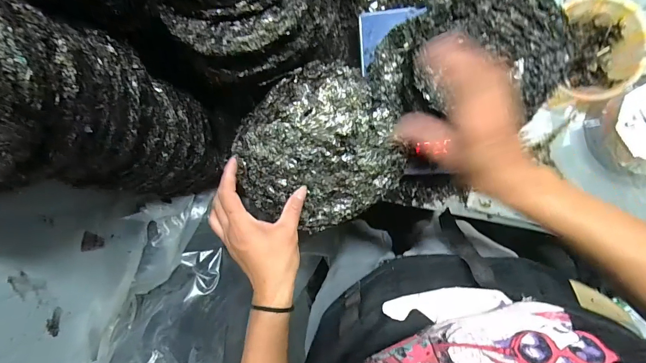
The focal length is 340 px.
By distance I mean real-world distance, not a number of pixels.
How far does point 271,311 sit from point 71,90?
31.6 centimetres

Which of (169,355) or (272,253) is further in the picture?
(169,355)

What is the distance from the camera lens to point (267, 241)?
14.63 inches

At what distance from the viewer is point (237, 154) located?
0.43m

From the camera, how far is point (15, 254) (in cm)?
57.0

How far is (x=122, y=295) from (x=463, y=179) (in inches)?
29.17

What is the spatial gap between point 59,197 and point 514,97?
790mm

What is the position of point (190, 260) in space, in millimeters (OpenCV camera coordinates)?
(-322, 192, 835)

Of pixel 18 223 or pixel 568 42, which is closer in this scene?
pixel 568 42

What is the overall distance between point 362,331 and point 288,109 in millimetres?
267

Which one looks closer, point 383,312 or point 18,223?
point 383,312

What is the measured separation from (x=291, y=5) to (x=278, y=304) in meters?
0.35

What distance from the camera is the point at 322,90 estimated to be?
0.43 m

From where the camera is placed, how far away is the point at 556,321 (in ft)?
0.76

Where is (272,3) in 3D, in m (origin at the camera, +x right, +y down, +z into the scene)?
(-0.060, -0.214, 0.410)

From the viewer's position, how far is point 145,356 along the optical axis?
80.4 cm

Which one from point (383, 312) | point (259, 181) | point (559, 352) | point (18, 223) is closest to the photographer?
point (559, 352)

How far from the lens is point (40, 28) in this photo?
350 mm

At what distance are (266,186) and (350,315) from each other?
0.601ft

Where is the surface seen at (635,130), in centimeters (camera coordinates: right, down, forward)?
(56.5, -9.3, 62.0)

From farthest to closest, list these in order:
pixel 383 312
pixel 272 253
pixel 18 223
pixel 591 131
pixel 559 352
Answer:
pixel 591 131 → pixel 18 223 → pixel 272 253 → pixel 383 312 → pixel 559 352

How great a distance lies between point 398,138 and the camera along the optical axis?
436 millimetres

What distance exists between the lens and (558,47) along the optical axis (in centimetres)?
46.5
